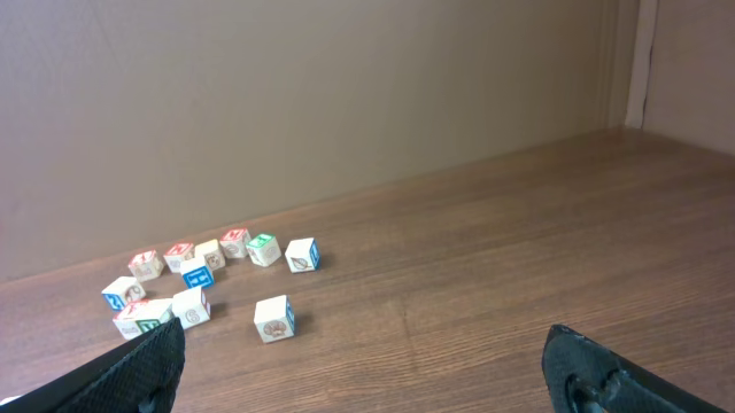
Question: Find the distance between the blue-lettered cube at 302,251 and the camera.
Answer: roughly 44.3 cm

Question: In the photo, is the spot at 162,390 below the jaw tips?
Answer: yes

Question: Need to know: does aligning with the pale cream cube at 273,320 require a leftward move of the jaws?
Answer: yes

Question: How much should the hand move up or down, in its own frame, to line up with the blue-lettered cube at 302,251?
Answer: 16.3 cm down

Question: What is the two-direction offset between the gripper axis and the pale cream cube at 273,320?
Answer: 8.5 cm left and 17.1 cm down

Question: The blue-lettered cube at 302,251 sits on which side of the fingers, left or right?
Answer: left

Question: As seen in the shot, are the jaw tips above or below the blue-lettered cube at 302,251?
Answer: below

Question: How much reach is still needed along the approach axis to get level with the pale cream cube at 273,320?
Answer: roughly 19.9 cm

